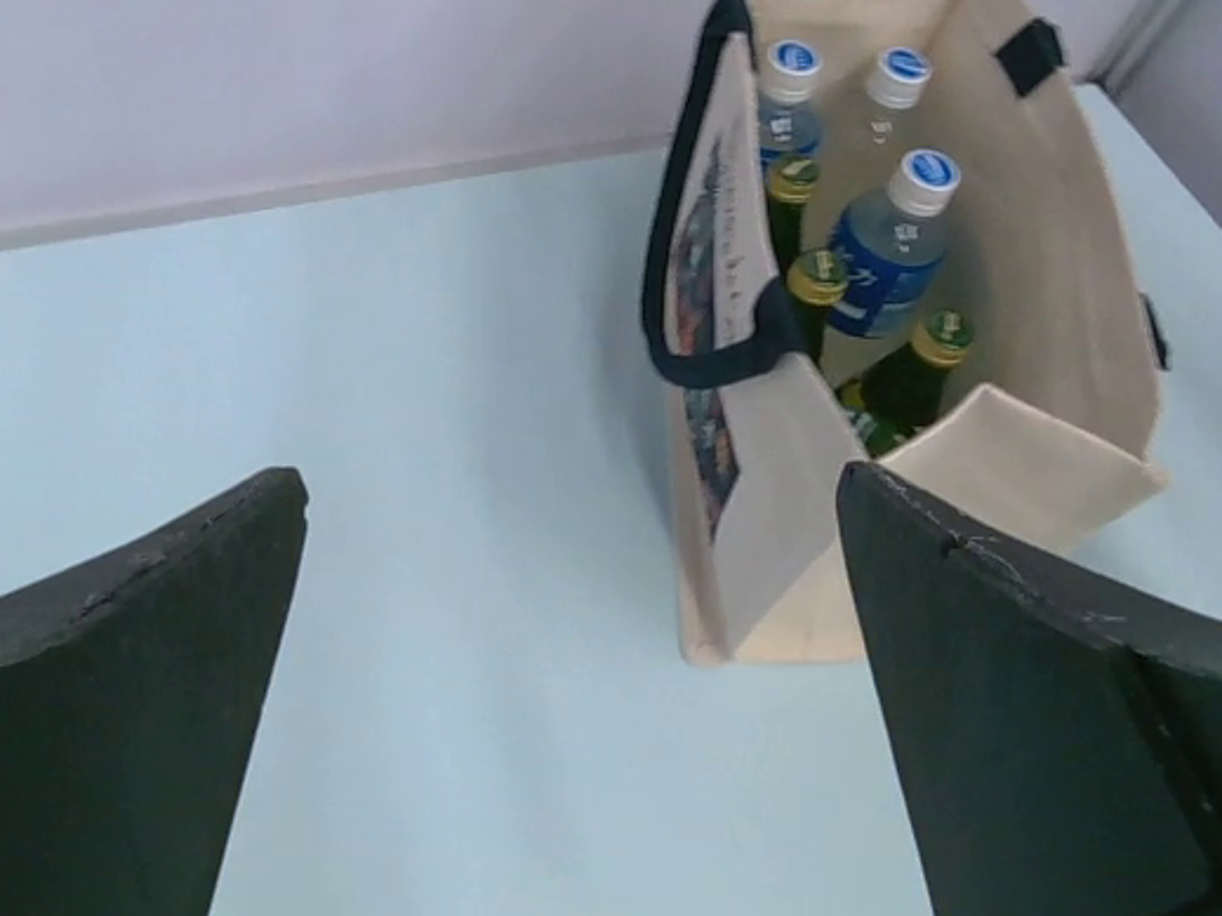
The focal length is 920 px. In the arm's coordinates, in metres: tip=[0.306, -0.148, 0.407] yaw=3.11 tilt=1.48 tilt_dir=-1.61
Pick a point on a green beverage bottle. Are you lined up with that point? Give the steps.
Green beverage bottle: pixel (893, 401)
Where the gripper would land if it went straight down: (497, 840)
Error right in the image ≈ 0.197 m
Error up in the image ≈ 0.194 m
Image right, in the arm's axes = (cos(yaw), sin(yaw)) = (cos(3.11), sin(3.11)) = (-1.000, 0.032)
Image up, in the arm's axes = (-sin(yaw), cos(yaw)) = (-0.032, -1.000)
Move = error right × image right + error up × image up = 0.197 × (-1.000, 0.032) + 0.194 × (-0.032, -1.000) = (-0.203, -0.188) m
Target = tip + move = (0.306, -0.148) + (-0.203, -0.188) = (0.103, -0.336) m
Length of the move = √((-0.203)² + (-0.188)²) = 0.277 m
Lined up (within 0.02 m)? 0.277 ≥ 0.02, so no
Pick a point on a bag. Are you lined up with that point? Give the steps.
Bag: pixel (1034, 450)
Where the gripper would land if it went straight down: (497, 840)
Error right in the image ≈ 0.204 m
Error up in the image ≈ 0.111 m
Image right, in the arm's axes = (cos(yaw), sin(yaw)) = (cos(3.11), sin(3.11)) = (-1.000, 0.032)
Image up, in the arm's axes = (-sin(yaw), cos(yaw)) = (-0.032, -1.000)
Move = error right × image right + error up × image up = 0.204 × (-1.000, 0.032) + 0.111 × (-0.032, -1.000) = (-0.208, -0.104) m
Target = tip + move = (0.306, -0.148) + (-0.208, -0.104) = (0.098, -0.252) m
Length of the move = √((-0.208)² + (-0.104)²) = 0.233 m
Lined up (within 0.02 m)? 0.233 ≥ 0.02, so no
